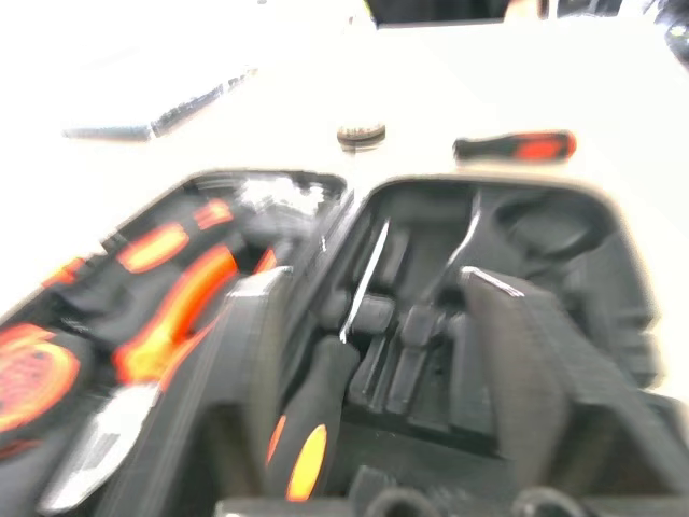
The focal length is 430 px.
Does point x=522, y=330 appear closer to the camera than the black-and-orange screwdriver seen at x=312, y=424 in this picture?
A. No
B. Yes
B.
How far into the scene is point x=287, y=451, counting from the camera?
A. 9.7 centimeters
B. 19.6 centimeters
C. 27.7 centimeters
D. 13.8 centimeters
D.
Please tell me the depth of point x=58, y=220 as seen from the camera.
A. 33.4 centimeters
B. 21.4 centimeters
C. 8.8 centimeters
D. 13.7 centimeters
A.
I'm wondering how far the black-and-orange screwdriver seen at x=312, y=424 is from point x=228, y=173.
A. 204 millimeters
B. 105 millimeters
A.
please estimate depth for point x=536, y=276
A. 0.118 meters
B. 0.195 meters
B.
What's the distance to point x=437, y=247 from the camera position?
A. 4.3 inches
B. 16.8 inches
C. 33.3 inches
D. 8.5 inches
D.
